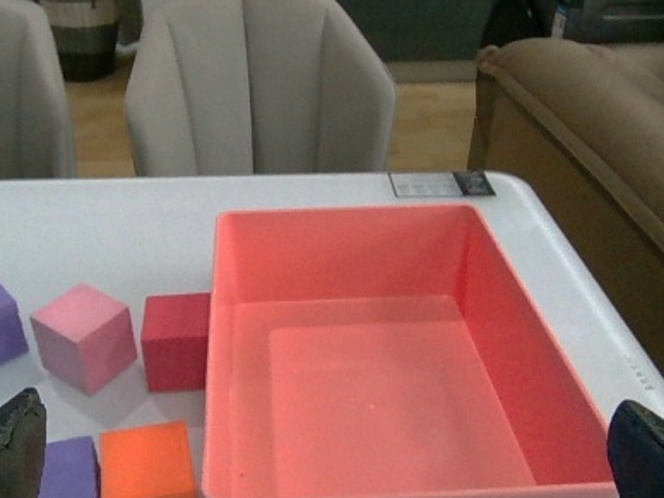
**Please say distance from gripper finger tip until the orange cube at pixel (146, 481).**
~34.8 centimeters

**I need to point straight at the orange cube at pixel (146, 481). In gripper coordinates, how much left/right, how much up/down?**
left by 8.6 centimeters / down by 25.6 centimeters

